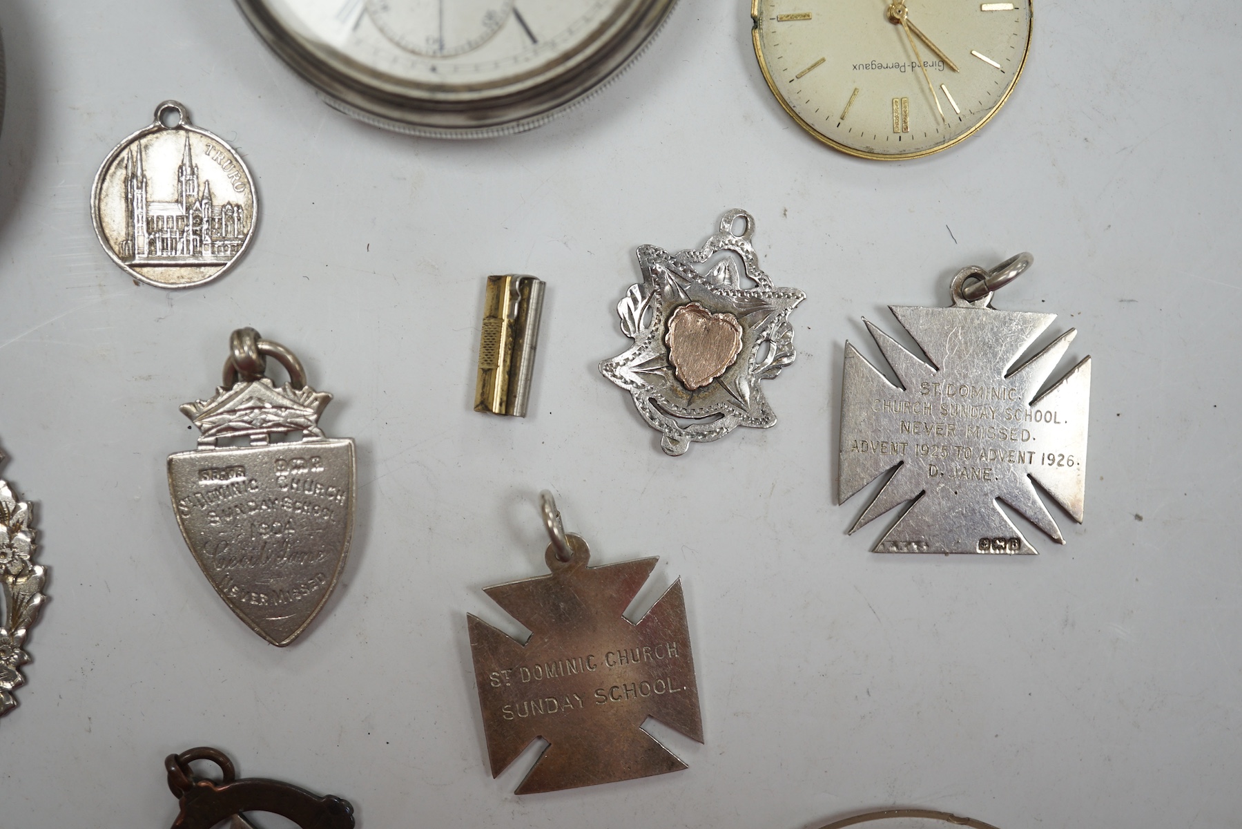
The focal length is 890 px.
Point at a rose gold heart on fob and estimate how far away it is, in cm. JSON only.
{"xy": [702, 345], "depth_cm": 10.0}
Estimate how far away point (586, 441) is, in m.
0.102
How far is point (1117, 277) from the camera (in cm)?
10.5
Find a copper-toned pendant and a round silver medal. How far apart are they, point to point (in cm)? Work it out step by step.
Copper-toned pendant: pixel (584, 671), depth ≈ 10.1 cm
Round silver medal: pixel (172, 203), depth ≈ 9.7 cm
Gap across the image ≈ 6.9 cm
Depth gap = 10.1 − 9.7 = 0.4 cm
Total distance = √(gap across the image² + depth gap²) = √(6.9² + 0.4²) = 6.9 cm
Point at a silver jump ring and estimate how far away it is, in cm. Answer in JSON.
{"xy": [267, 352], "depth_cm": 9.6}
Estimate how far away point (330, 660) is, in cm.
10.1
